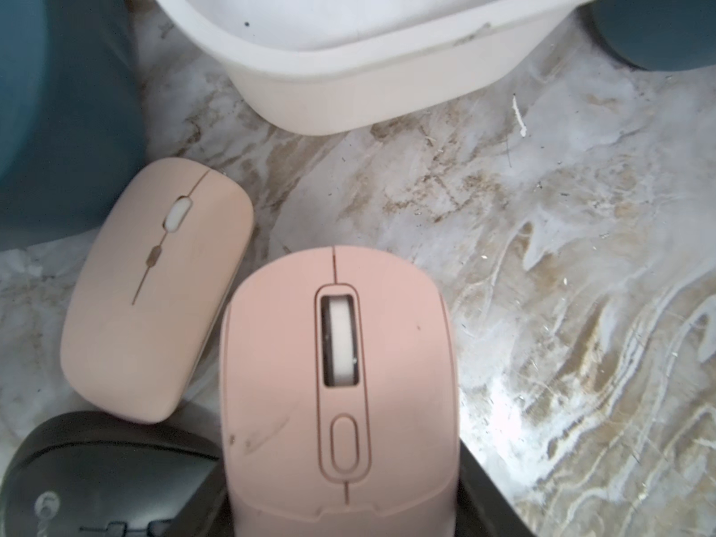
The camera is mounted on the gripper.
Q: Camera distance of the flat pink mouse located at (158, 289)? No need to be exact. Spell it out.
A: eleven centimetres
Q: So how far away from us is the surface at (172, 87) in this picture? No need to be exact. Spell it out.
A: fourteen centimetres
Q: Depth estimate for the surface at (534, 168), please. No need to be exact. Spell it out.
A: fifteen centimetres
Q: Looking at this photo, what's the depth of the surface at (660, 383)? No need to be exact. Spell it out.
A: fifteen centimetres
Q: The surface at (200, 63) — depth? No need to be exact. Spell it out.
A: fourteen centimetres
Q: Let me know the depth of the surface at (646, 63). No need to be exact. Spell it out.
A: fifteen centimetres
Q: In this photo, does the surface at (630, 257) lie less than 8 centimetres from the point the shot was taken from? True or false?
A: false
